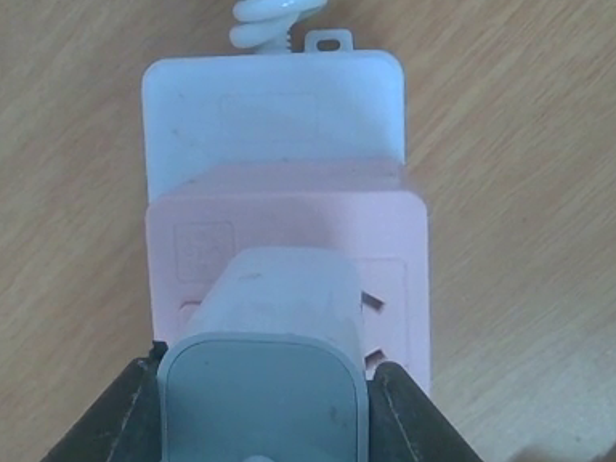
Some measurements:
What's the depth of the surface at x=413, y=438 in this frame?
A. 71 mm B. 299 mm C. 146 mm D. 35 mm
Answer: A. 71 mm
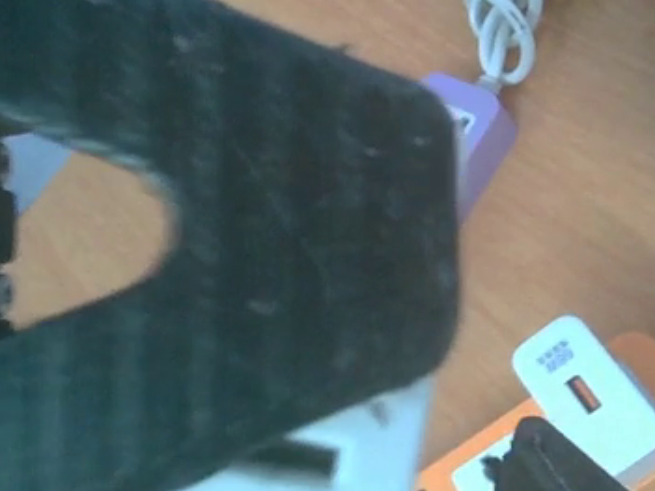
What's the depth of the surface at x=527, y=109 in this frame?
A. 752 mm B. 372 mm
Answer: B. 372 mm
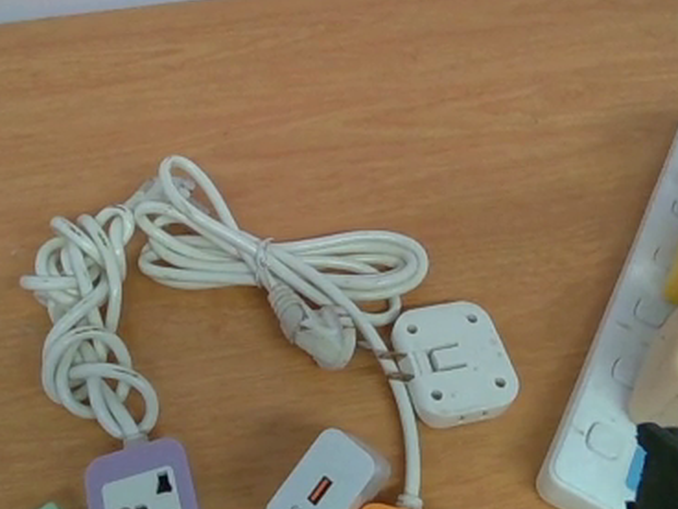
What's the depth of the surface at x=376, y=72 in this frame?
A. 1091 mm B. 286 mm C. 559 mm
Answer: C. 559 mm
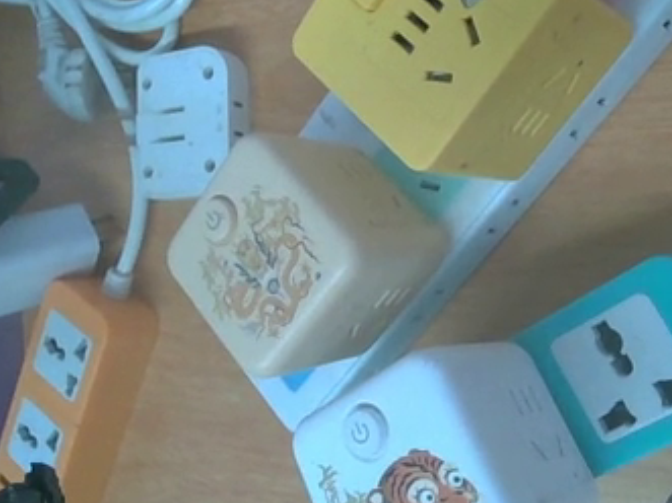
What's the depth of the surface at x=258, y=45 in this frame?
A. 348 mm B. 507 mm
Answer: A. 348 mm
